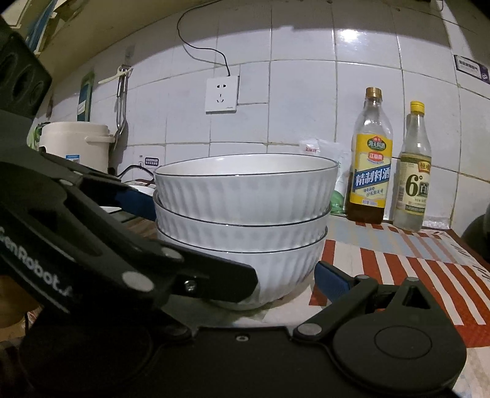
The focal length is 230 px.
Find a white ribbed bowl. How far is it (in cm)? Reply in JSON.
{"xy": [257, 188], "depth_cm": 9.0}
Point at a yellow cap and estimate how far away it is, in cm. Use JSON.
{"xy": [416, 107], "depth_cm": 30.3}
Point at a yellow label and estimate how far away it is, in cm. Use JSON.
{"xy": [373, 148], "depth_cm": 34.9}
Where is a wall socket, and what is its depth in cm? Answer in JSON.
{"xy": [222, 90], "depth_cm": 50.5}
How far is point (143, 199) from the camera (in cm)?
17.0
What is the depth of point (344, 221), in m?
0.382
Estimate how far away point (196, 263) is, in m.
0.080
